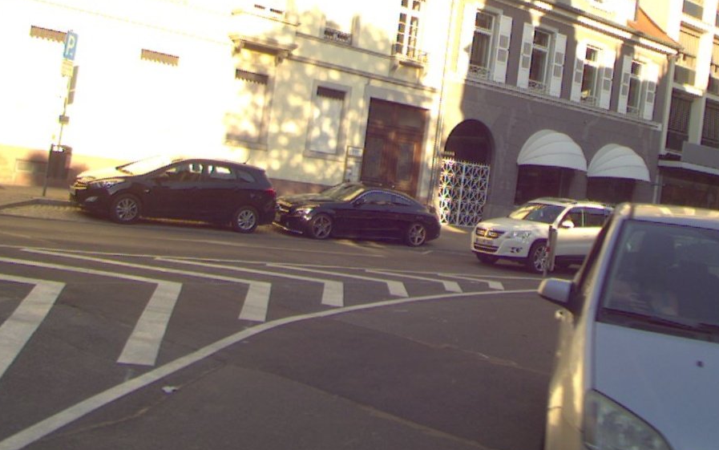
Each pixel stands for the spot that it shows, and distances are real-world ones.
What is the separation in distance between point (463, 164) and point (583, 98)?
6449 millimetres

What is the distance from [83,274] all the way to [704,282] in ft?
21.6

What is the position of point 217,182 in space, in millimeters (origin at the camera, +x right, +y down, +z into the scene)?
(-3282, -963, 18510)

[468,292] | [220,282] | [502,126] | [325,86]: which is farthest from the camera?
[502,126]

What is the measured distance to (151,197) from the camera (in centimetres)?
1641

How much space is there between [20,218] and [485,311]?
9.08m

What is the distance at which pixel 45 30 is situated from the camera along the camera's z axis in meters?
19.0

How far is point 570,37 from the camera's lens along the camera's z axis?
29515mm

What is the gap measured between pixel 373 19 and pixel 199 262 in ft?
48.0

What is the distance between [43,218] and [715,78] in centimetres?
3142

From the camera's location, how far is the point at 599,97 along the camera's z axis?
3085 centimetres

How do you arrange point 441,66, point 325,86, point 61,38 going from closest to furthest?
point 61,38
point 325,86
point 441,66

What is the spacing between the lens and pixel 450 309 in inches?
413

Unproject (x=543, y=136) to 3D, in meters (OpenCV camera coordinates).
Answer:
(6.74, -3.11, 28.64)

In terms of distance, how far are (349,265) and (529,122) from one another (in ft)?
54.0

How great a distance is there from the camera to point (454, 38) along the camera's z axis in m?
26.3

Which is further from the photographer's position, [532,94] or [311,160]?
[532,94]

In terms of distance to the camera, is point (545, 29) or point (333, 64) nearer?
point (333, 64)

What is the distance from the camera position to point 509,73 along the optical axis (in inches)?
1100

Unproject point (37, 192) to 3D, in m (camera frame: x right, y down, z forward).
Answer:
(-7.40, -0.74, 18.52)

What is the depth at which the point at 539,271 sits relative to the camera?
17.2 m

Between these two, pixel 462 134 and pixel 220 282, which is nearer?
pixel 220 282

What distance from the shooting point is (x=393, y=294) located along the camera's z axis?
435 inches
